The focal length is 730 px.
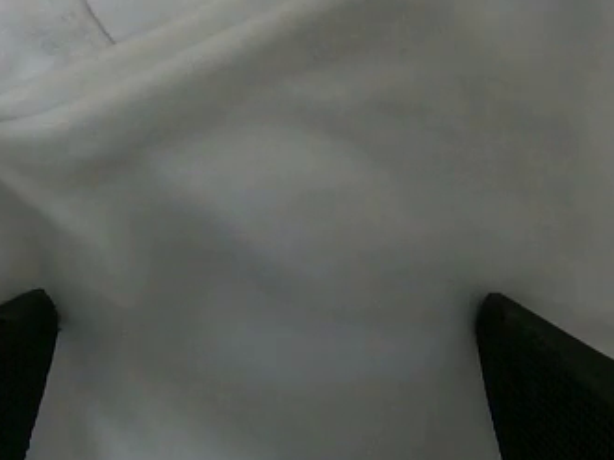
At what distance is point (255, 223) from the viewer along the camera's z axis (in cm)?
13.8

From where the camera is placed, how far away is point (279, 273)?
143 millimetres

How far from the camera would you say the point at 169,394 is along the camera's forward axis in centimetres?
15.4

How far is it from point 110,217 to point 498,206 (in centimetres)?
7.5

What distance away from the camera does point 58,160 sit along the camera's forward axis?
13.1 centimetres

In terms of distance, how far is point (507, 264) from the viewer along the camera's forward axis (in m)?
0.146

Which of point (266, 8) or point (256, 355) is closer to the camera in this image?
point (266, 8)

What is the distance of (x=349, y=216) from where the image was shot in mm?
139

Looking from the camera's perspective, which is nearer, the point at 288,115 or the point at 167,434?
the point at 288,115

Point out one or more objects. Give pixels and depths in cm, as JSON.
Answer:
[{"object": "garment", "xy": [295, 145], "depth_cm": 13.5}]

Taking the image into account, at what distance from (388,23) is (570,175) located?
0.047 meters

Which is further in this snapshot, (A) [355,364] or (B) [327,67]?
(A) [355,364]

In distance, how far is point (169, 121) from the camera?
13.1 centimetres

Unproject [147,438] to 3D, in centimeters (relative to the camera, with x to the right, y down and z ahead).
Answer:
(-3.4, 4.5, 15.7)

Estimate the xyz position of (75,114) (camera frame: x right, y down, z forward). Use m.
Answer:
(-0.041, -0.021, 0.128)

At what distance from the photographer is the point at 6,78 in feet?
0.427

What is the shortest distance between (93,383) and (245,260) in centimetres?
4.5

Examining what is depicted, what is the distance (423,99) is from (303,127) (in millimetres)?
23
